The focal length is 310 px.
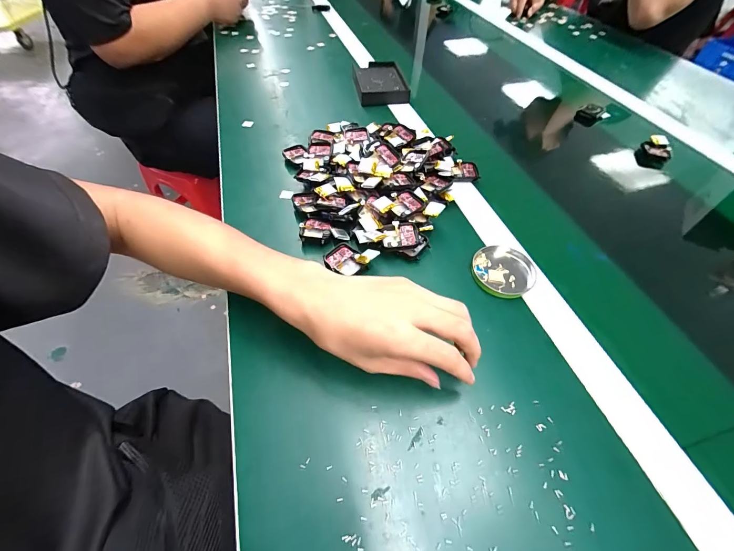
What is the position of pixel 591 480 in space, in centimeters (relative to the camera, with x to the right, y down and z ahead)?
(16.9, 15.5, 23.6)

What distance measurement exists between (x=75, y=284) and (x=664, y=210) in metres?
1.157

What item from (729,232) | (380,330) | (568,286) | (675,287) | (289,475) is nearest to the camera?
(380,330)

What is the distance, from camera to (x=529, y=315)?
1.040 ft

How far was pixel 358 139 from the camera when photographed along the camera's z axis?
0.453 meters

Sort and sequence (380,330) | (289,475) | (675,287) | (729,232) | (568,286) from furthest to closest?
(675,287)
(729,232)
(568,286)
(289,475)
(380,330)

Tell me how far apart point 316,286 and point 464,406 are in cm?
15.9

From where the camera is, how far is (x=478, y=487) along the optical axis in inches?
9.15

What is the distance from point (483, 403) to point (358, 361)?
11.7 centimetres

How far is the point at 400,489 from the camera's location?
9.14 inches

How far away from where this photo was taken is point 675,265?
2.528 feet

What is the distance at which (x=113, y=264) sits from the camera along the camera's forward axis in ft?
3.741

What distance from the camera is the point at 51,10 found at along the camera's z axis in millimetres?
630

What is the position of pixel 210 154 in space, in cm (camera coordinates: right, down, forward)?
(-43.6, -33.8, 87.5)

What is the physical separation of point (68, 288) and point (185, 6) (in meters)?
0.781

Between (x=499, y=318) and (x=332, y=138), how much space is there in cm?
34.6

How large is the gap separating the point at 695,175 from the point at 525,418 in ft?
1.942

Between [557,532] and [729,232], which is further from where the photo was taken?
[729,232]

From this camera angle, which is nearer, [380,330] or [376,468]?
[380,330]

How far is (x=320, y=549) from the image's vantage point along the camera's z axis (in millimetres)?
212

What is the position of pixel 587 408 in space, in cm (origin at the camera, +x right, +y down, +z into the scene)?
(18.6, 11.2, 26.5)

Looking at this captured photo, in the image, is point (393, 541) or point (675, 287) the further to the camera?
point (675, 287)

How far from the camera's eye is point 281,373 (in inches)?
10.73
